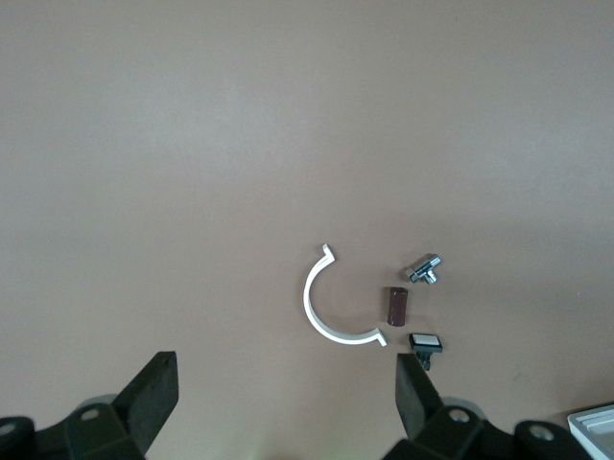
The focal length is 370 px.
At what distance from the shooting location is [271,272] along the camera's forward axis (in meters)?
0.647

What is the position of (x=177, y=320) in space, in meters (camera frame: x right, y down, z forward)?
(-0.240, 0.157, 0.673)

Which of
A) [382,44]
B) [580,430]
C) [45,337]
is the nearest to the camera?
[382,44]

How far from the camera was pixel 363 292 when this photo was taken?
2.108 feet

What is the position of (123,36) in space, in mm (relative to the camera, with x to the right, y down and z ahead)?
(-302, -319, 595)

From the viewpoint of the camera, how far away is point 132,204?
2.105ft

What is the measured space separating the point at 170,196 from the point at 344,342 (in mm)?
391

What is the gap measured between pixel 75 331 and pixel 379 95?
2.257 feet

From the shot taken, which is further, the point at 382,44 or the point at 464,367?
the point at 464,367

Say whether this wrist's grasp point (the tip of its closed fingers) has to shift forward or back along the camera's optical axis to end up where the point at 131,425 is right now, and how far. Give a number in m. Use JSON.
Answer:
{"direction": "back", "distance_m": 0.050}

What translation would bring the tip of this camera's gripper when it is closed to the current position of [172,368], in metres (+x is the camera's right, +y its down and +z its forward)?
(-0.045, -0.008, -0.015)

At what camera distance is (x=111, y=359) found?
0.696 metres

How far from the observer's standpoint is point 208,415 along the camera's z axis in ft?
2.304

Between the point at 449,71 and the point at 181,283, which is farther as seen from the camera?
the point at 181,283

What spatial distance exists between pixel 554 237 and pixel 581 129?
17.2 cm

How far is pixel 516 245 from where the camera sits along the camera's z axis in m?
0.612

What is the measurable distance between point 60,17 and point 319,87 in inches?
17.07

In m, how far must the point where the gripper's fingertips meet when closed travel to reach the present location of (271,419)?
0.607

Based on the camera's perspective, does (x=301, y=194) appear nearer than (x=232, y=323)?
Yes

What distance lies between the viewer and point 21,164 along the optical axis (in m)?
0.641

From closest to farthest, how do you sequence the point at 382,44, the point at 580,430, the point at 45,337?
the point at 382,44, the point at 580,430, the point at 45,337

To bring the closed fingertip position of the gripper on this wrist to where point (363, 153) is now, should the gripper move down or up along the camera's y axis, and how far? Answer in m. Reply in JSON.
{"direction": "up", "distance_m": 0.193}

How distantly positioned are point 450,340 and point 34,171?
0.785 meters

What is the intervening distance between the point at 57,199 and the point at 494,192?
0.746 meters

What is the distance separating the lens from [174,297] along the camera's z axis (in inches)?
26.24

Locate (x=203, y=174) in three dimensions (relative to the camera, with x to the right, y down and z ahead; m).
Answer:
(-0.179, -0.100, 0.625)

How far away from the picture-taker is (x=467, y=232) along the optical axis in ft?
2.014
